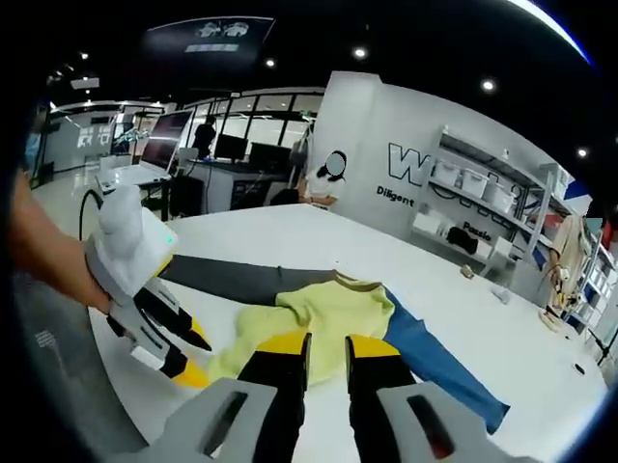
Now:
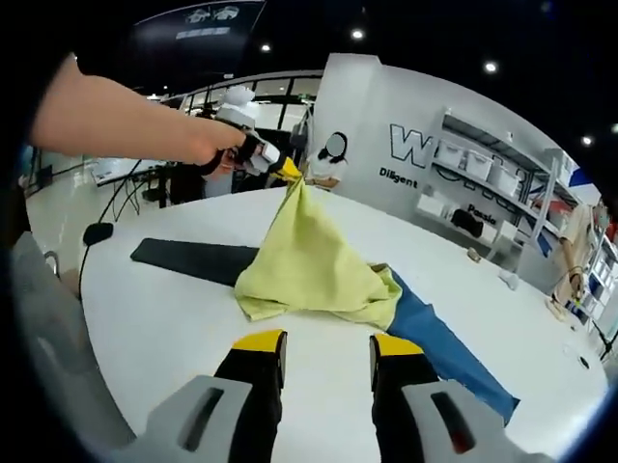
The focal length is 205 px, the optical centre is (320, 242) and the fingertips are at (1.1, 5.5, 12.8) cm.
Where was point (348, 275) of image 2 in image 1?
[342, 292]
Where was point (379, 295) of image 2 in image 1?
[373, 312]
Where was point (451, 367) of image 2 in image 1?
[441, 378]
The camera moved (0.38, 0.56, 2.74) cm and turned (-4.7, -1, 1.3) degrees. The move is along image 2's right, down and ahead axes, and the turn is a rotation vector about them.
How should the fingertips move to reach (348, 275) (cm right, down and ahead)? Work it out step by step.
Match in image 1: (342, 292)
Lens distortion: small
With the camera's turn undone = (342, 292) rotated by (4.7, 1, -1.3) degrees = (346, 274)
Shift in x = 346 - 348 = -2 px, too small to triangulate
Depth ≈ 31.0 cm
Right of the camera = (x - centre x) × depth / focal length = (348 - 320) × 31.0 / 205 = 4.2 cm
Down from the camera = (y - centre y) × depth / focal length = (275 - 242) × 31.0 / 205 = 5.0 cm
Offset = (right, down, depth) - fingertips = (4.2, 5.0, 31.0) - (1.1, 5.5, 12.8) = (3.1, -0.5, 18.2) cm
Between the fingers? no
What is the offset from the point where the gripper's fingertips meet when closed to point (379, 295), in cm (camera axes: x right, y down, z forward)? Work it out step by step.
Match in image 1: (373, 312)
Lens distortion: small
With the camera's turn undone = (373, 312) rotated by (4.7, 1, -1.3) degrees = (377, 293)
Shift in x = 377 - 379 = -2 px, too small to triangulate
Depth ≈ 34.4 cm
Right of the camera ≈ 10.6 cm
Down from the camera ≈ 9.5 cm
Offset = (right, down, depth) - fingertips = (10.6, 9.5, 34.4) - (1.1, 5.5, 12.8) = (9.5, 4.0, 21.6) cm
Between the fingers? no
